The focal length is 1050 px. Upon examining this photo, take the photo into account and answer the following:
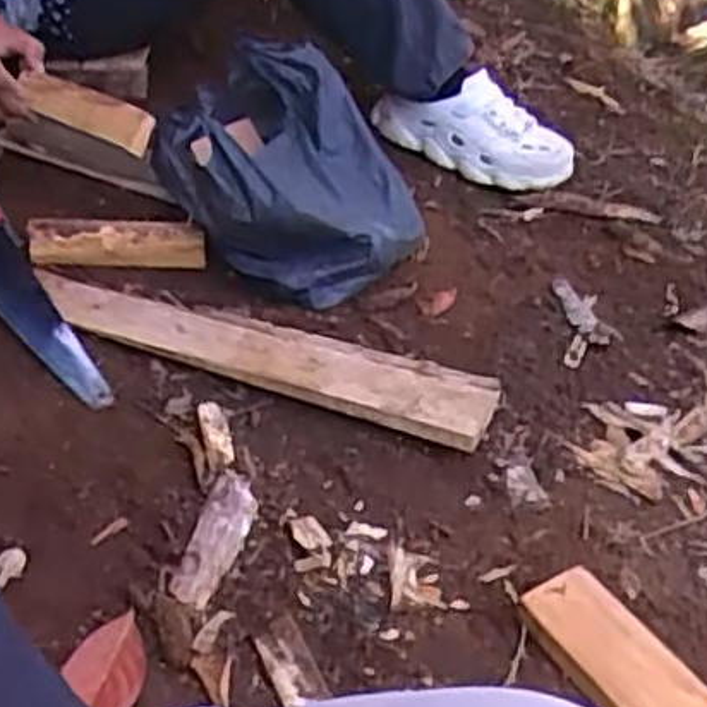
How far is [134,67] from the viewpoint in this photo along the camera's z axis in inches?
56.71

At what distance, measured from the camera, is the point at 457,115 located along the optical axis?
132.5 centimetres

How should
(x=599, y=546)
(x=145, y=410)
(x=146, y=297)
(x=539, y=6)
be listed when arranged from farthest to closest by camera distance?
1. (x=539, y=6)
2. (x=146, y=297)
3. (x=145, y=410)
4. (x=599, y=546)

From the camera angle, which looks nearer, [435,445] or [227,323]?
[435,445]

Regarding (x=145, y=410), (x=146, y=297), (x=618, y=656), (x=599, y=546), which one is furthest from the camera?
(x=146, y=297)

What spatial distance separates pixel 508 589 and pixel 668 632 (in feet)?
0.378

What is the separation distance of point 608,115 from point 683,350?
70.0cm

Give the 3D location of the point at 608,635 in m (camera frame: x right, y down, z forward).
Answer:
(0.174, 0.194, 0.743)

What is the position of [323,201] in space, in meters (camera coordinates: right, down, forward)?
(-0.032, -0.159, 1.099)

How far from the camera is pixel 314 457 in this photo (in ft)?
3.029

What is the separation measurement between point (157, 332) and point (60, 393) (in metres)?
0.114

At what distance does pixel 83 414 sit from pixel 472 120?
0.642 meters

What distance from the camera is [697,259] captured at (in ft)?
4.119

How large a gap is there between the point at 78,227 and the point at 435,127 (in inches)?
18.94

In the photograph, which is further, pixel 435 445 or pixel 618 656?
pixel 435 445

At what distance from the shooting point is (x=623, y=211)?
129.8 centimetres

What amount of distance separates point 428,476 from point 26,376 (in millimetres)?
397

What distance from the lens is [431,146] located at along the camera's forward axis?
1.365 metres

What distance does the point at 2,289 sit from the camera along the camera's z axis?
109.5 centimetres

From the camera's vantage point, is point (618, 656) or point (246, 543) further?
point (246, 543)

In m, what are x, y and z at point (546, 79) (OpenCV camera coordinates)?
(0.307, -0.437, 1.693)

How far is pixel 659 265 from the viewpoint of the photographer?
1229 millimetres

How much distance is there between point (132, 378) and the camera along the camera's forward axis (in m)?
1.011
